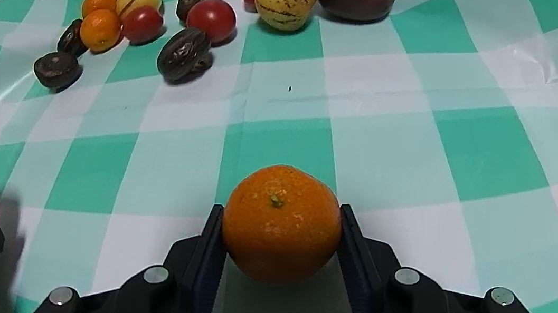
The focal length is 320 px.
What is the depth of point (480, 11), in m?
0.19
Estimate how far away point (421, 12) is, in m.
0.22
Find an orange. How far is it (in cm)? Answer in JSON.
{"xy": [282, 223], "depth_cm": 9.4}
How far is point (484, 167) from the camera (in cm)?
13.8
